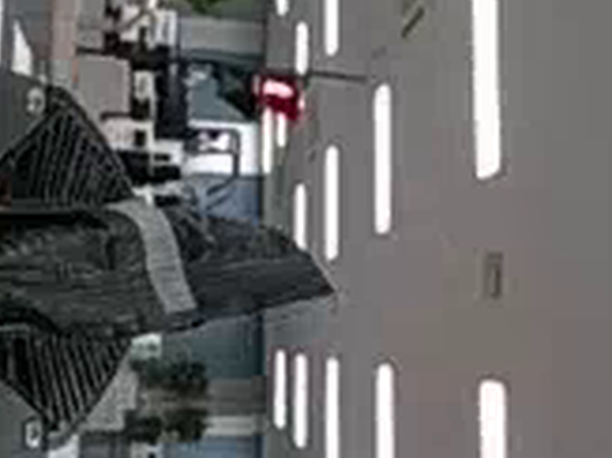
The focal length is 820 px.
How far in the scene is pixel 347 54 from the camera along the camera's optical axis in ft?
23.617

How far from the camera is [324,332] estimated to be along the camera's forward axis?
24.925 ft

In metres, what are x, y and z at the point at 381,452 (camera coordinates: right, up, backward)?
(0.566, -1.664, -5.952)

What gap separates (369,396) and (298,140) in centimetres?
344.9

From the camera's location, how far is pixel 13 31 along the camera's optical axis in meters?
4.548

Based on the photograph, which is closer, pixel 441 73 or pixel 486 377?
pixel 486 377

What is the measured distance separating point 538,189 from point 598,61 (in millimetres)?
712

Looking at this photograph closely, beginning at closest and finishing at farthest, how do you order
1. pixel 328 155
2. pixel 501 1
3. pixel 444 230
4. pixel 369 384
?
pixel 501 1 < pixel 444 230 < pixel 369 384 < pixel 328 155

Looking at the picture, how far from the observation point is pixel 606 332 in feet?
10.251

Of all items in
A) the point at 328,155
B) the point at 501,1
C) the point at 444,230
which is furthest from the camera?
the point at 328,155

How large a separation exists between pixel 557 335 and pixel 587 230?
0.530 metres

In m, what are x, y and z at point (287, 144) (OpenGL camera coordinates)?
(-0.185, 0.943, -9.257)

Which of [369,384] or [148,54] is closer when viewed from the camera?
[369,384]

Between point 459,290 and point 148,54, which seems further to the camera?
point 148,54

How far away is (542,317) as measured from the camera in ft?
12.031

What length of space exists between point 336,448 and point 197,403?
2.362 metres

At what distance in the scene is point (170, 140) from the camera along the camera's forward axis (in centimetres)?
850.9

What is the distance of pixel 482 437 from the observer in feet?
14.023

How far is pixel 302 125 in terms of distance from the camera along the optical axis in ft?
28.635

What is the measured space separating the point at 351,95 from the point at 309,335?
242.4 centimetres

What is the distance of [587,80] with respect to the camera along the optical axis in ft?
10.926

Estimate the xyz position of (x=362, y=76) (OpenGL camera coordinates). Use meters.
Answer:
(0.476, 1.239, -6.689)

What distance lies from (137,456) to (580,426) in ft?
20.767
